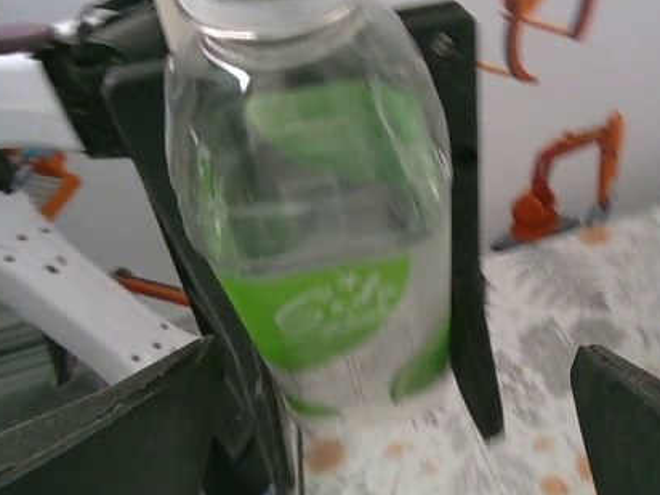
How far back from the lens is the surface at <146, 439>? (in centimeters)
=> The depth is 10.9 cm.
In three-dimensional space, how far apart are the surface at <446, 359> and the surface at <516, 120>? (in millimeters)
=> Around 622 mm, point to point.
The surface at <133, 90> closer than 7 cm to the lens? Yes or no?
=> No.
